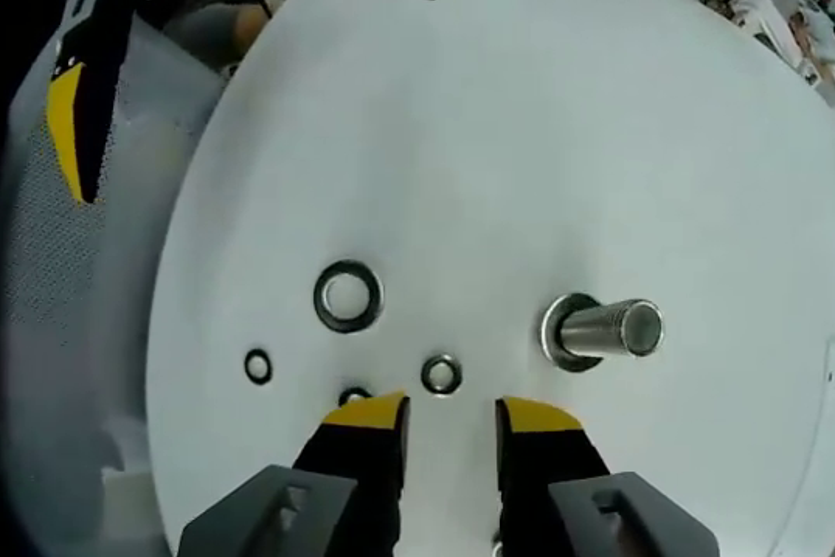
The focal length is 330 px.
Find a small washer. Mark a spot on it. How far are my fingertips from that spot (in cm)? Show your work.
Where the fingertips would meet: at (449, 406), depth: about 12.5 cm
Small washer: at (444, 363), depth: about 14.3 cm
Forward = object depth - fingertip depth = 14.3 - 12.5 = 1.8 cm
Right of the fingertips: about -0.2 cm
Down from the fingertips: about -1.3 cm
Total distance = sqrt(forward^2 + right^2 + down^2) = sqrt(1.8^2 + (-0.2)^2 + (-1.3)^2) = 2.2 cm
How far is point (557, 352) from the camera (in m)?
0.132
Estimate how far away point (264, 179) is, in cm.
16.9
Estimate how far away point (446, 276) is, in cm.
15.3
